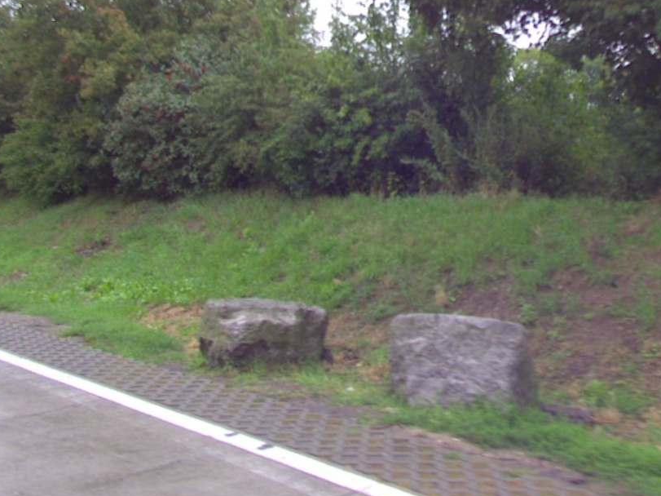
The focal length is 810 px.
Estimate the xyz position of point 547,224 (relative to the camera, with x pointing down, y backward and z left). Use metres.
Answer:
(-0.24, -8.88, -2.42)

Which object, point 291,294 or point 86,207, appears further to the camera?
point 86,207

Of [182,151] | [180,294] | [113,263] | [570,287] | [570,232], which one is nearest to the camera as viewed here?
[570,287]

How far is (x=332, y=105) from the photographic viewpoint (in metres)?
12.9

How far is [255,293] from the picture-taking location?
1056 centimetres

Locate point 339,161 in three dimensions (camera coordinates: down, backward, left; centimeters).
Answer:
(-129, -1253, -15)

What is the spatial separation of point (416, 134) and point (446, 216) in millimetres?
2773

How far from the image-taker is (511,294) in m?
8.28

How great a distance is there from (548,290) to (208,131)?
8.70 metres

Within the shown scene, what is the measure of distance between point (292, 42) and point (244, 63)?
53.5 inches

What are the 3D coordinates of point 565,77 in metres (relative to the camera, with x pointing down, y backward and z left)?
(-2.99, -14.23, -4.27)

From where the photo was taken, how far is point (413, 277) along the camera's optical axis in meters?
9.23

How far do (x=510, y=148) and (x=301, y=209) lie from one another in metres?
3.31

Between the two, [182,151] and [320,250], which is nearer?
[320,250]

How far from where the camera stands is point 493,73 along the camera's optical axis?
43.1 ft

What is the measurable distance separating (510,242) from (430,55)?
536 centimetres

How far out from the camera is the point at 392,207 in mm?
11461

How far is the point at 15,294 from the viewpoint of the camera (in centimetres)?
1225

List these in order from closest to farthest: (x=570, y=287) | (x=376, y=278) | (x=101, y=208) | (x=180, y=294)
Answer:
(x=570, y=287) < (x=376, y=278) < (x=180, y=294) < (x=101, y=208)

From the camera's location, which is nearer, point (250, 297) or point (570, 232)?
point (570, 232)

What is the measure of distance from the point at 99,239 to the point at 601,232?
33.8 feet

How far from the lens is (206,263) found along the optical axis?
1205 centimetres

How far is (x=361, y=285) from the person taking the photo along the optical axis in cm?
947
